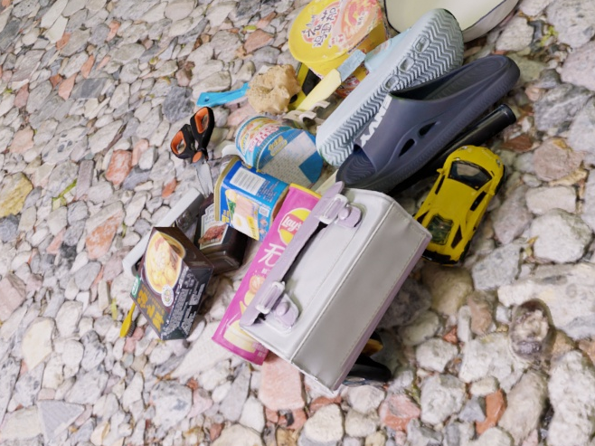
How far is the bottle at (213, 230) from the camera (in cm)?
115.5
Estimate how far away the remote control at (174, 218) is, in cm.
116.9
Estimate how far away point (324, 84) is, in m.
1.099
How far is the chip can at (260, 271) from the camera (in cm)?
99.1
